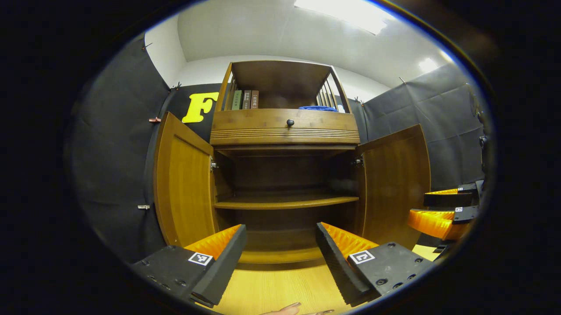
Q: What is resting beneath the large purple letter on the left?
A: The large letter is yellow, not purple.
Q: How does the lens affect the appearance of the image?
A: The wide-angle lens curves the scene noticeably and leaves dark, rounded borders around the view.
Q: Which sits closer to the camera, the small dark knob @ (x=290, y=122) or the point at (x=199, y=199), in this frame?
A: The point at (x=199, y=199).
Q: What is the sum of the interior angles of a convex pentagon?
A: The interior angles of a convex pentagon add up to 540 degrees.
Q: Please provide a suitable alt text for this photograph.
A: A fisheye view of a wooden cabinet with both of its doors standing open, seen between two gripper fingers.
